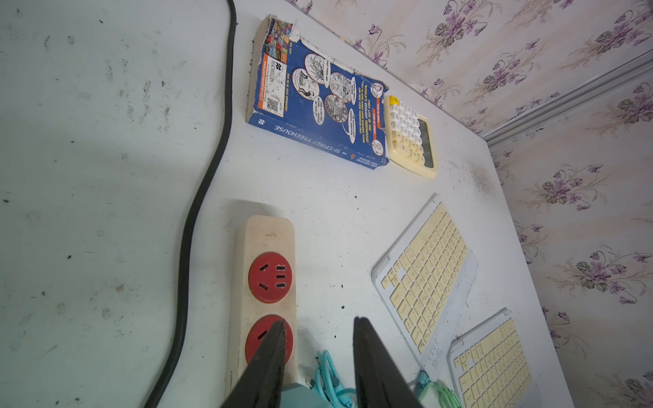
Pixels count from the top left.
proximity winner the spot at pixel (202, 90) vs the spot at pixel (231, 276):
The spot at pixel (231, 276).
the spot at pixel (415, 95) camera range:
52.3 cm.
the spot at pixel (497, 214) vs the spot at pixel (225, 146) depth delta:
35.1 cm.
